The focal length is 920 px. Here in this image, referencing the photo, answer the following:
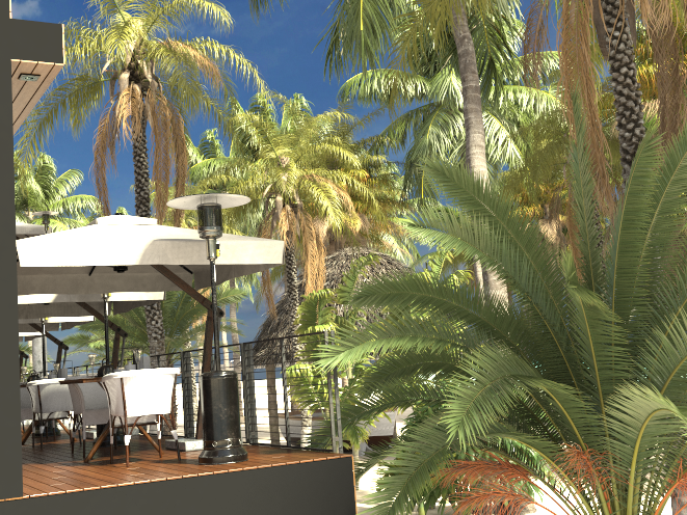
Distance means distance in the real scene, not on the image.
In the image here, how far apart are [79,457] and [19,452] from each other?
118 inches

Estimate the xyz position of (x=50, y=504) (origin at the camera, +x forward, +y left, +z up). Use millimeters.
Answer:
(6128, 1951, -1642)

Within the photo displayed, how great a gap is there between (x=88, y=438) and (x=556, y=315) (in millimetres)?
6483

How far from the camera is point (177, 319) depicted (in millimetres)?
23918

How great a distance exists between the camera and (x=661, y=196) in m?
8.05

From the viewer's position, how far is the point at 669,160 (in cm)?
804

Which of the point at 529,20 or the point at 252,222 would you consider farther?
the point at 252,222

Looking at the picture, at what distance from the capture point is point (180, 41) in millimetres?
22935

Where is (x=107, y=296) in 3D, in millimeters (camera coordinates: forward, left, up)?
(10433, 2681, -442)

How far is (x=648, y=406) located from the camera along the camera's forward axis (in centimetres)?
679

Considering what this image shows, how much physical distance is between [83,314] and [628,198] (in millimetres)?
8519

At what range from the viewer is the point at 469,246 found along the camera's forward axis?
24.6ft

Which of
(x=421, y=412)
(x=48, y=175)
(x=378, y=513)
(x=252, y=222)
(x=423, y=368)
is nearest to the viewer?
(x=378, y=513)

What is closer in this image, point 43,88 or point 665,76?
point 43,88

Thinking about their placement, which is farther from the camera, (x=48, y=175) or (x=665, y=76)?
(x=48, y=175)

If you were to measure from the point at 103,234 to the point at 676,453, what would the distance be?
5.20 metres

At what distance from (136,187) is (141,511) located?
55.6ft

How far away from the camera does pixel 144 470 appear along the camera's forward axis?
23.5ft

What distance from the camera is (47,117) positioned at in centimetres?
2383

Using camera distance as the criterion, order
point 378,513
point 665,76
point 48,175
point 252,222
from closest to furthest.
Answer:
point 378,513 → point 665,76 → point 252,222 → point 48,175

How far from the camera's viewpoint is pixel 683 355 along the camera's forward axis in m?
7.10

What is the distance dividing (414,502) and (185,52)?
12.7 m

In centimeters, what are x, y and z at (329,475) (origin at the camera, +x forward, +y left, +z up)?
(717, 11, -169)
